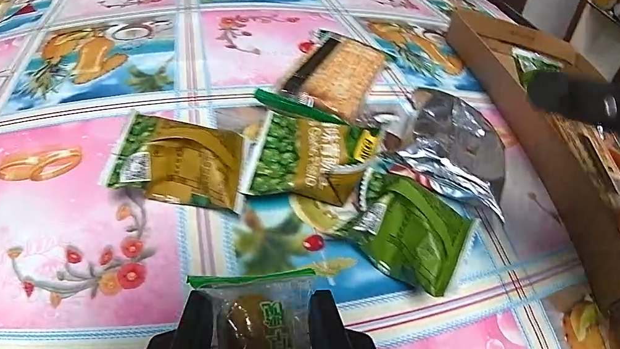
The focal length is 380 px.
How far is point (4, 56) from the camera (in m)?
0.259
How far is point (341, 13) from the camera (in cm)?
33.9
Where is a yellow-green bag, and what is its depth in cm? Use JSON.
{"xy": [179, 169], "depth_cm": 16.8}
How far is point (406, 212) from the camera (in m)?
0.147
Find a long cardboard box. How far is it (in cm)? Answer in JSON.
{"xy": [565, 169], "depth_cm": 18.0}
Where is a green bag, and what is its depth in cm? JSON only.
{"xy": [411, 237], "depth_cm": 14.4}
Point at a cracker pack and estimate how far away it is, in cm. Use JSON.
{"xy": [340, 76], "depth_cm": 21.7}
